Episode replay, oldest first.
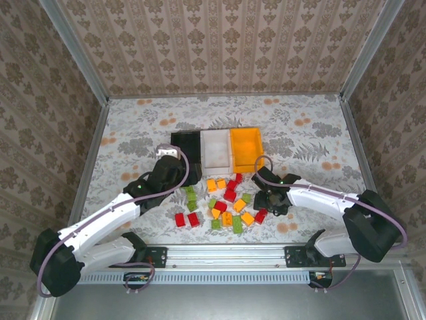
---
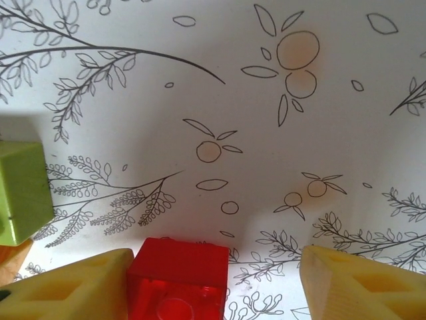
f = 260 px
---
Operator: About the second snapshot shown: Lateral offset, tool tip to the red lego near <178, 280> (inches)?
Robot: left by 0.5 inches
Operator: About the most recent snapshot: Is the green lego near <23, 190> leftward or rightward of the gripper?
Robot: left
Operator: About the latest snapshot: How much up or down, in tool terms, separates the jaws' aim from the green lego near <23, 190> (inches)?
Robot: up by 0.9 inches
